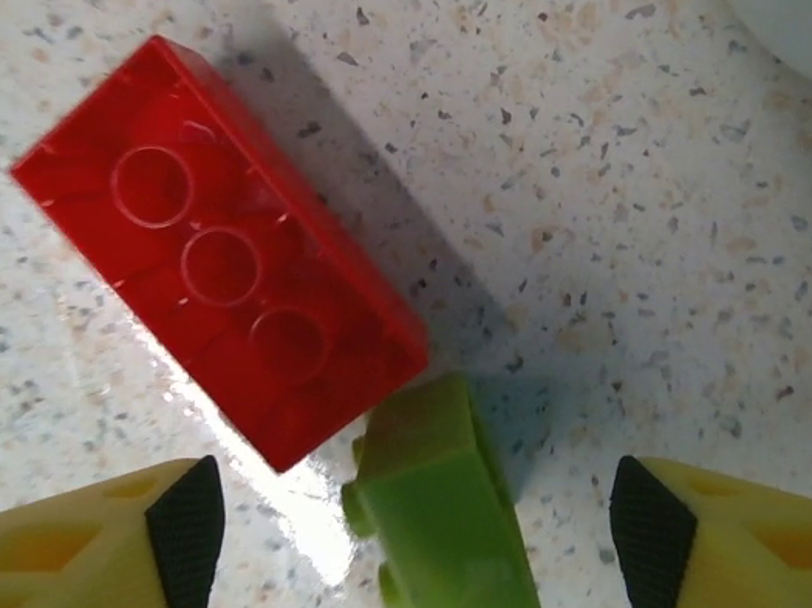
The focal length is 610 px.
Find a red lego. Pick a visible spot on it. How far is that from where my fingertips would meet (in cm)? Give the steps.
Where the fingertips would meet: pixel (416, 487), depth ~ 9.3 cm
Red lego: pixel (160, 175), depth ~ 9.2 cm
Ahead = object depth - fingertip depth = 9.2 - 9.3 = -0.1 cm
Right of the fingertips ~ -3.9 cm
Down from the fingertips ~ -4.8 cm
Total distance = sqrt(ahead**2 + right**2 + down**2) = sqrt((-0.1)**2 + (-3.9)**2 + (-4.8)**2) = 6.2 cm
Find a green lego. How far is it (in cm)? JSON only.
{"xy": [430, 492], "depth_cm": 8.8}
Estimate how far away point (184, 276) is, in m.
0.092
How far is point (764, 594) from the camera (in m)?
0.055
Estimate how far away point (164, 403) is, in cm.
12.0
